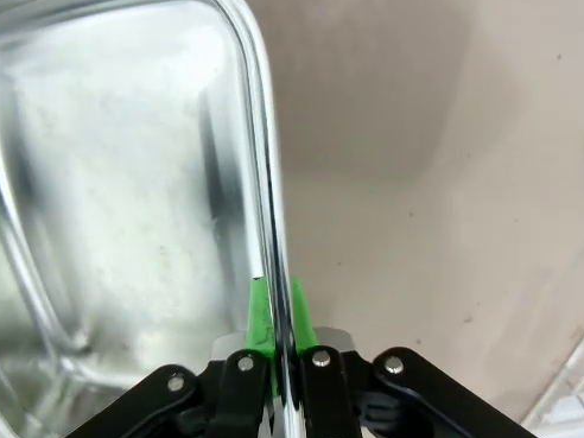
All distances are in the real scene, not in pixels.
distance from the spot at column 365, row 101 to the spot at column 4, row 202 is roughly 16 cm
In camera coordinates, the spot at column 400, row 325 has a depth of 19 cm.
The distance of the spot at column 360, row 134 from the spot at column 400, row 325 is about 10 cm.
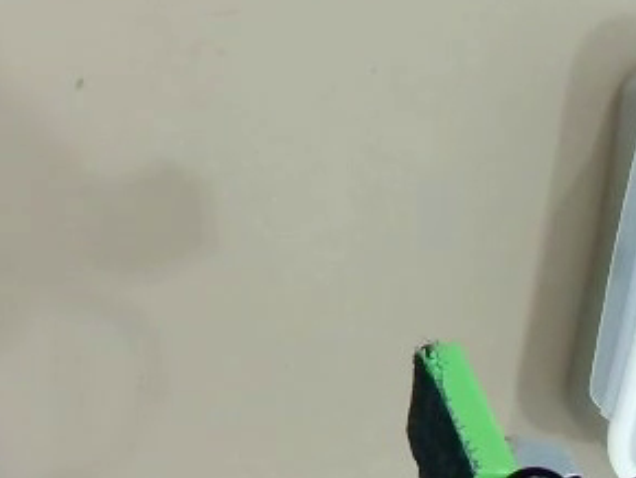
distance from the spot at column 549, row 205 to the spot at column 264, row 130 is roughly 13 cm
In camera coordinates, the spot at column 387, row 123 has a depth of 31 cm.
The distance of the spot at column 308, row 44 from the spot at column 551, row 292 is about 15 cm.
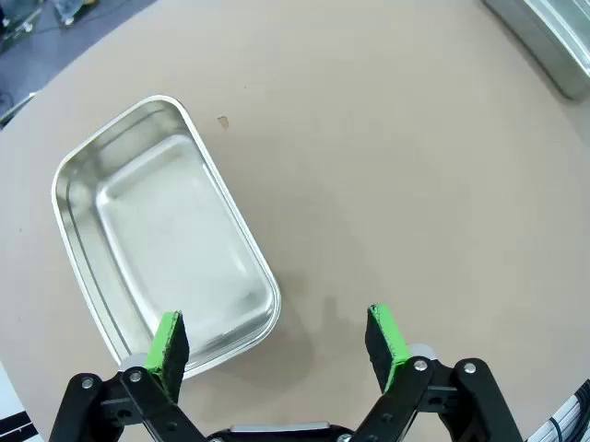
distance from the spot at column 480, row 353 to the spot at column 537, row 116 is roughly 23 cm
In camera coordinates, the spot at column 461, row 44 has a depth of 26 cm.
The distance of the spot at column 461, row 44 from the spot at column 337, row 234 is about 22 cm.
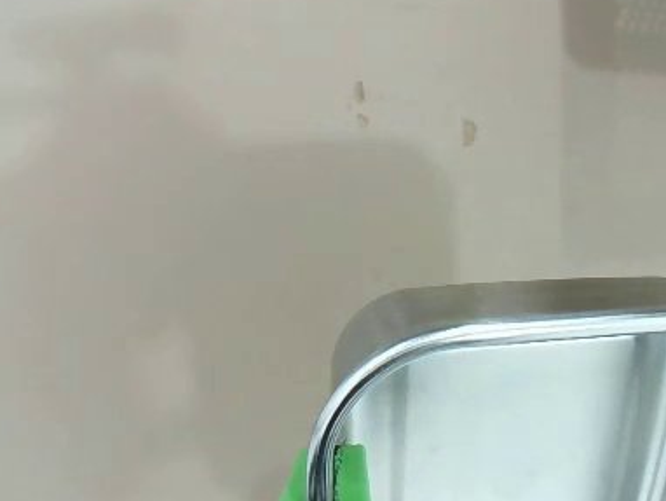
distance from the spot at column 645, row 46 to the spot at column 583, row 423 is roughly 23 cm
In camera coordinates, the spot at column 323, row 383 has a depth of 34 cm.
The distance of the spot at column 652, row 20 from the spot at column 217, row 14 is about 23 cm.
